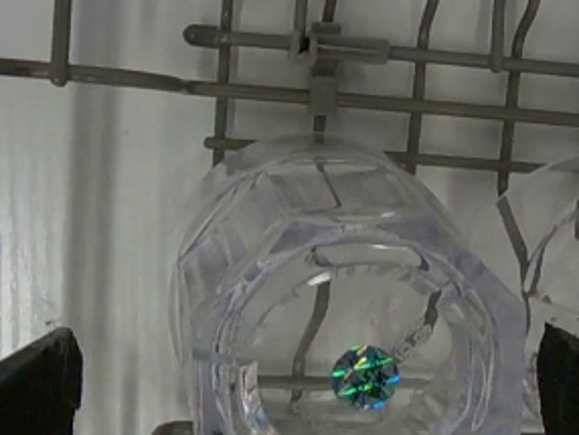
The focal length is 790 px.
### Nearer to camera: the point at x=519, y=39, or the point at x=375, y=199?
the point at x=375, y=199

### Nearer to camera: the point at x=1, y=27, or the point at x=454, y=407?
the point at x=454, y=407

### What is the distance between the camera and the point at x=422, y=168 in centimeters?
about 24.0 cm

### What's the camera depth reading for the point at x=304, y=379 in centimeters?
about 24.2 cm

### Is the camera more than 50 cm away from the point at x=108, y=397?
no

### distance the point at x=422, y=168 and the point at x=108, y=397
In centimeters, please.
about 11.9 cm

### Not the pixel distance, the real one: how far is the point at x=304, y=379 from the point at x=519, y=39 in centimeters?
about 12.2 cm

